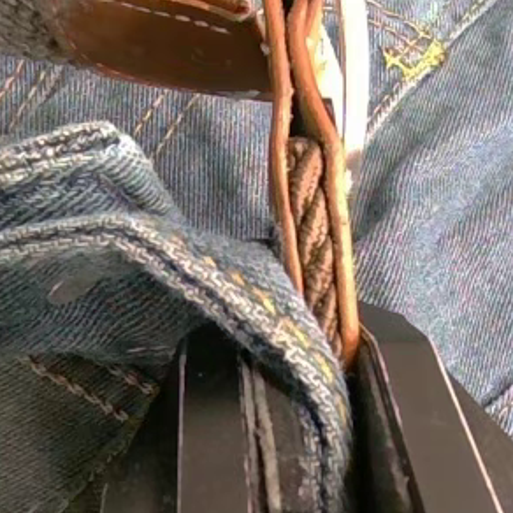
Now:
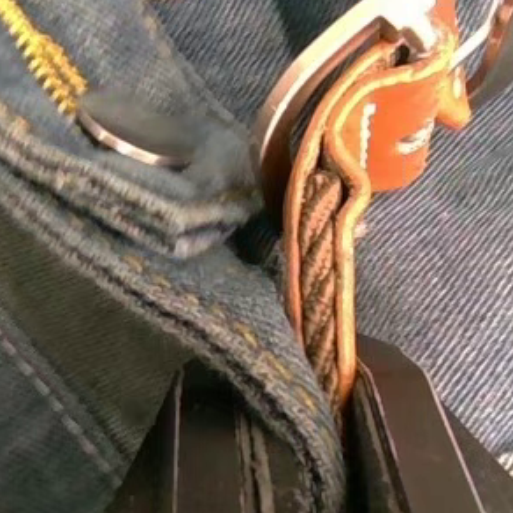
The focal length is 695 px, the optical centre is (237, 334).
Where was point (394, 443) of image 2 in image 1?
on the gripper
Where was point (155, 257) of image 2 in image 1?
moved
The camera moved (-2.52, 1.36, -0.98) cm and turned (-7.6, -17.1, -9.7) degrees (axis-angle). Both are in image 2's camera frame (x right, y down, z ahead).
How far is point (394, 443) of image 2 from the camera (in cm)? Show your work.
Same point in image 1: it moves with the camera, so can't triangulate
Depth by eye ≈ 6.5 cm
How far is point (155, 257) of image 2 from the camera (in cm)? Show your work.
Same point in image 1: it moved, so can't triangulate
Depth by eye ≈ 7.0 cm
